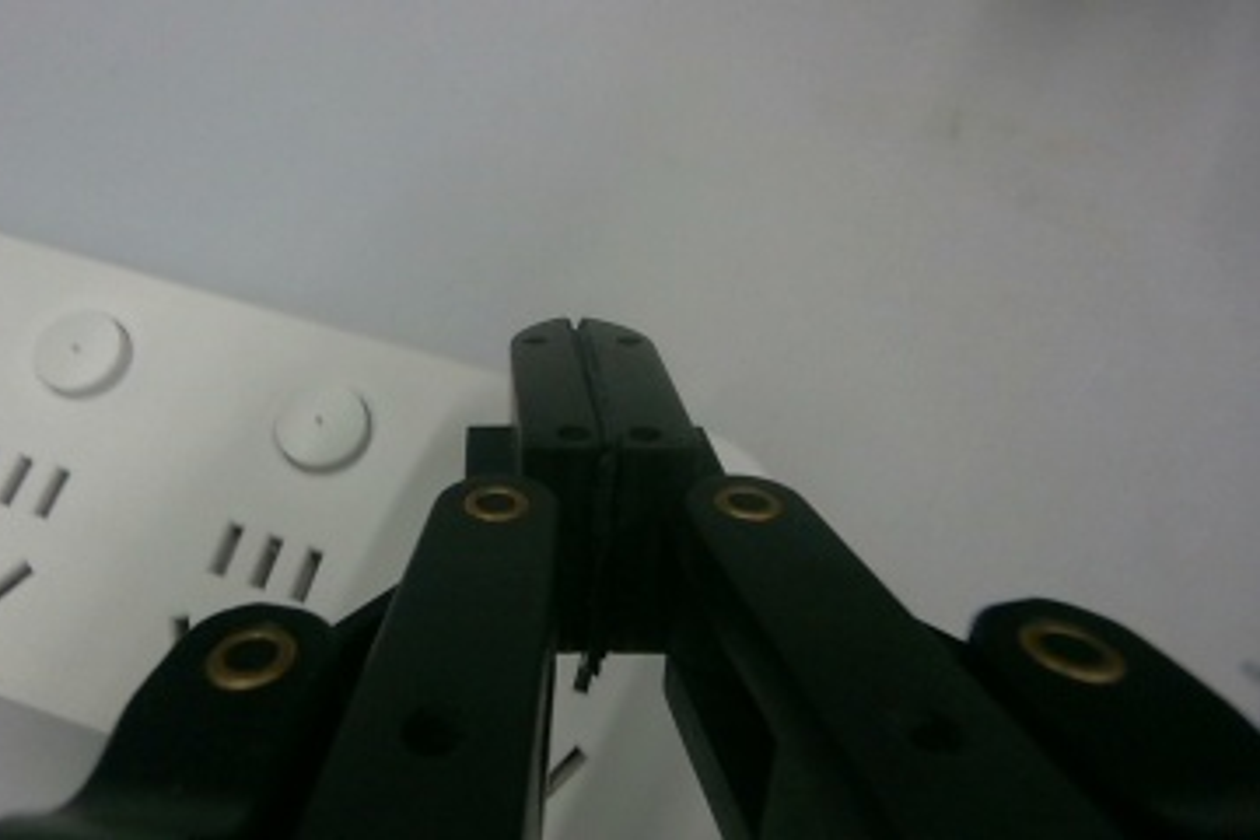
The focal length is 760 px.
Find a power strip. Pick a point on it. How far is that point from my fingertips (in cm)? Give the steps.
Where the fingertips would meet: pixel (555, 387), depth ≈ 10.8 cm
Power strip: pixel (103, 456), depth ≈ 11.9 cm
Forward = object depth − fingertip depth = 11.9 − 10.8 = 1.1 cm
Right of the fingertips ≈ -7.1 cm
Down from the fingertips ≈ 1.0 cm
Total distance = √(forward² + right² + down²) = √(1.1² + (-7.1)² + 1.0²) = 7.3 cm
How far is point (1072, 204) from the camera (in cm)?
16.8
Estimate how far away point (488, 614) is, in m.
0.06
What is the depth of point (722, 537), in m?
0.07
